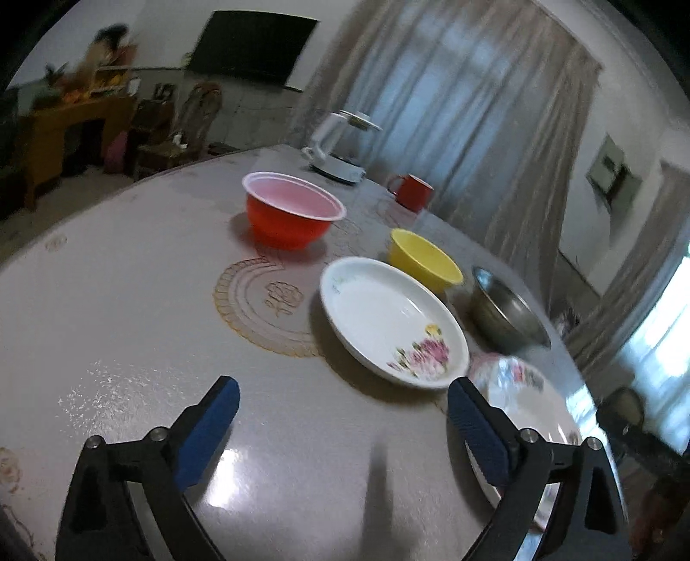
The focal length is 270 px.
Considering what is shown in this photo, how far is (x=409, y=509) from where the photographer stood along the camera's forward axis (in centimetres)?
12.2

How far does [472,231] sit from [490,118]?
2.866 ft

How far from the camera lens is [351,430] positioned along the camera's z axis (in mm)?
154

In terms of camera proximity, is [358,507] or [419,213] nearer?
[358,507]

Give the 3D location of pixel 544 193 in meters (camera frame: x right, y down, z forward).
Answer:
(1.467, -0.778, 1.401)

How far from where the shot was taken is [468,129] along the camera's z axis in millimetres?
1383

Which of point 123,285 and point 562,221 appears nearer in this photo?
point 123,285

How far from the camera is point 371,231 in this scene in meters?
0.428

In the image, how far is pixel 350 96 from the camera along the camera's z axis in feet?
4.604

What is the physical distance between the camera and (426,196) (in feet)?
2.215

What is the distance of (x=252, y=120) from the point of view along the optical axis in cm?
160.7

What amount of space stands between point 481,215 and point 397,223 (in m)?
1.482

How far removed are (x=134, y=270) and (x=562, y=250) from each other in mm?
2861

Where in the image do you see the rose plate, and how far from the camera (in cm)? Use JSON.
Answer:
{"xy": [388, 314], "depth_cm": 25.8}

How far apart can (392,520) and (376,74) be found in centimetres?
202.3

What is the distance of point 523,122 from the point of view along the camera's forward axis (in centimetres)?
121.1

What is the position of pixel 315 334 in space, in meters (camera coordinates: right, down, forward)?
(-0.022, 0.026, 0.204)
